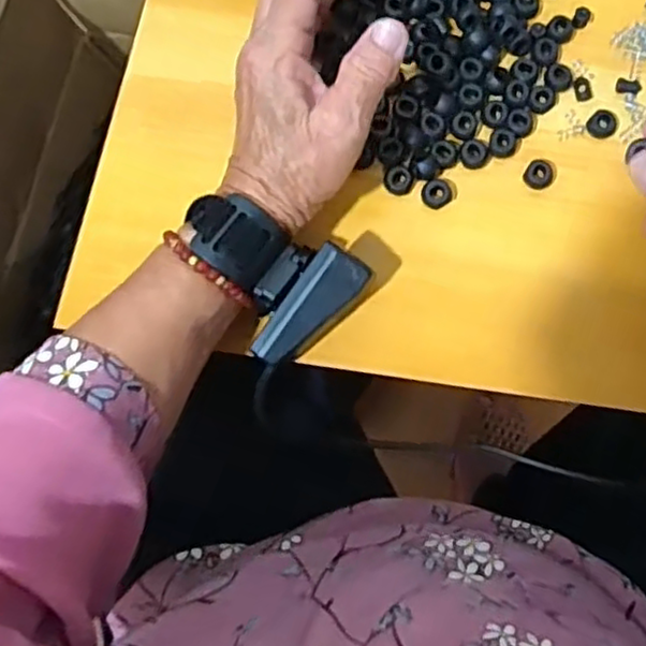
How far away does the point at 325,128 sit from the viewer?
0.33m

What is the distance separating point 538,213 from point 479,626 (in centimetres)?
21.4

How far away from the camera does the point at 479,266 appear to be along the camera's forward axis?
1.310ft

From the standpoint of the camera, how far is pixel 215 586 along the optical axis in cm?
38.3

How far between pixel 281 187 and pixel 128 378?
0.11 metres

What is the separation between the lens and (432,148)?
0.40m

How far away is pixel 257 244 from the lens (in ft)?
1.15

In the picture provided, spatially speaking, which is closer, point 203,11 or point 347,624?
point 347,624

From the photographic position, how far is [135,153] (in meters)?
0.44

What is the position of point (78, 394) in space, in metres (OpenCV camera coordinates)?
(-0.099, 0.026, 0.326)

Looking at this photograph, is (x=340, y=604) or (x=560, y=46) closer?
(x=340, y=604)

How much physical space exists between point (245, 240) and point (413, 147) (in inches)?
4.69

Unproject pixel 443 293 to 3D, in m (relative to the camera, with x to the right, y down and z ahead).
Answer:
(0.071, -0.018, 0.402)

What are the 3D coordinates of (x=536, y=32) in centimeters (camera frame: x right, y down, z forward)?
(13.0, -17.8, 39.4)

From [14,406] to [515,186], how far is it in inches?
10.72

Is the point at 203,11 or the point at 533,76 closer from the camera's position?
the point at 533,76

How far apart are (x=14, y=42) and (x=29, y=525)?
0.58 meters

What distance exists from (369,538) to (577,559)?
132 mm

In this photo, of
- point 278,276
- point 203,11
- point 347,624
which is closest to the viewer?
point 347,624

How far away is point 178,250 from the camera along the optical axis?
35.0cm

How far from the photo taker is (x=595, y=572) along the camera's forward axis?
43.8 cm

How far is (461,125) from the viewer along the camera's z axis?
0.40 metres

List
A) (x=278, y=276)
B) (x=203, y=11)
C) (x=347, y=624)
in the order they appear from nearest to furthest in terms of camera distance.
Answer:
(x=347, y=624)
(x=278, y=276)
(x=203, y=11)
